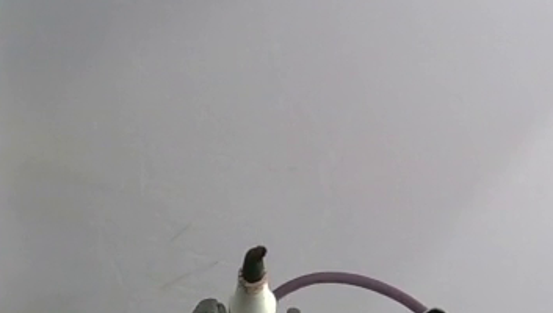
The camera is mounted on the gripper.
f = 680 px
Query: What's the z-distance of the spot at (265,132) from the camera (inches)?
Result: ~27.0in
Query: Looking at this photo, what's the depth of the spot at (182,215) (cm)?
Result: ~67.9cm
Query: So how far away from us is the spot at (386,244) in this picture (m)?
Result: ~0.675m
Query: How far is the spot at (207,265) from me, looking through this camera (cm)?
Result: ~67.5cm
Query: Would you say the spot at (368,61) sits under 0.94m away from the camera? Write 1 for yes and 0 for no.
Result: 1
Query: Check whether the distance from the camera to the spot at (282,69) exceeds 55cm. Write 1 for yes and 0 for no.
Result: 1
